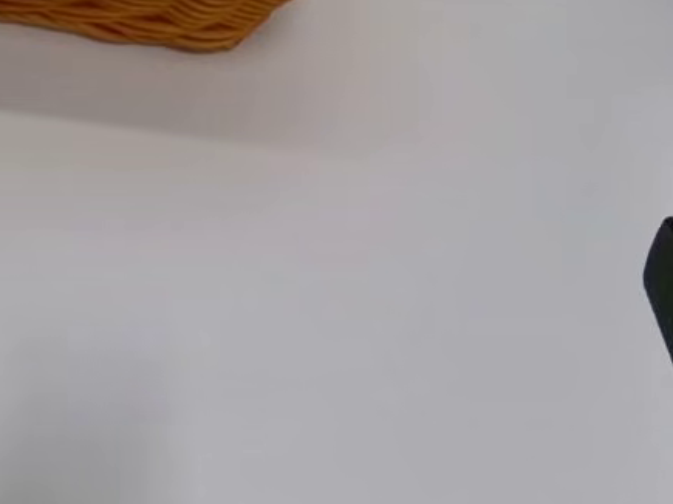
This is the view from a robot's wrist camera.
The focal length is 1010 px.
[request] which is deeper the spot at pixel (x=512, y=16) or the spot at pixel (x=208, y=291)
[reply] The spot at pixel (x=512, y=16)
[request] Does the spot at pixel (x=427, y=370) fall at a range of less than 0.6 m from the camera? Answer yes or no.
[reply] Yes
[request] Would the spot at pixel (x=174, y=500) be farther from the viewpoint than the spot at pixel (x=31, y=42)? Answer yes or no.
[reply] No
